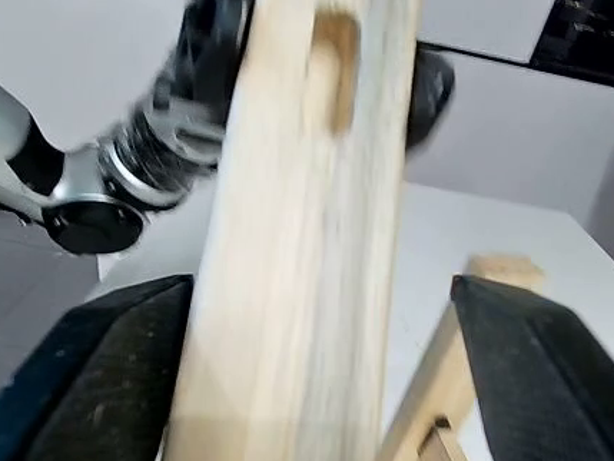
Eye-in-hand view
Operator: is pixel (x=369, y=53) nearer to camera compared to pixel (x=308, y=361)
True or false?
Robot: False
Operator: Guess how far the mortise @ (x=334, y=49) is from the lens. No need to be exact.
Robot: Around 10 centimeters
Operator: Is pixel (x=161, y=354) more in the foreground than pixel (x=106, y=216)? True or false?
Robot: True
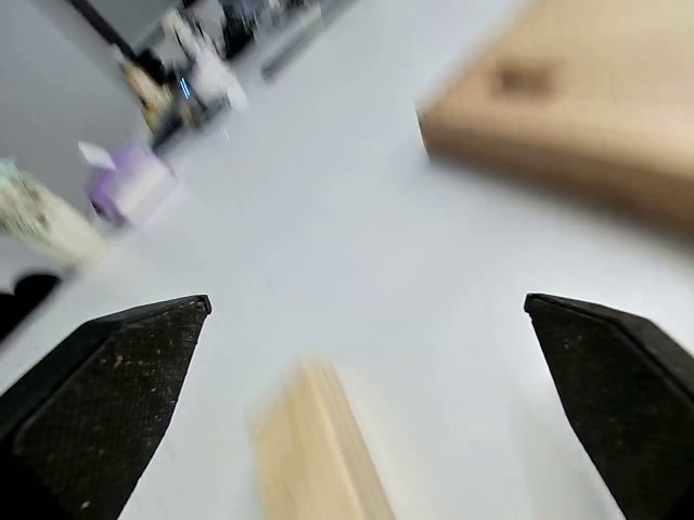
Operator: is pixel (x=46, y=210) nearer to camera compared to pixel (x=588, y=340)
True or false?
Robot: False
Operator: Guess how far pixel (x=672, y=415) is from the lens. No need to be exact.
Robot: Around 5 centimeters
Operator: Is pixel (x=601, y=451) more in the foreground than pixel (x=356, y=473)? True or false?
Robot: True
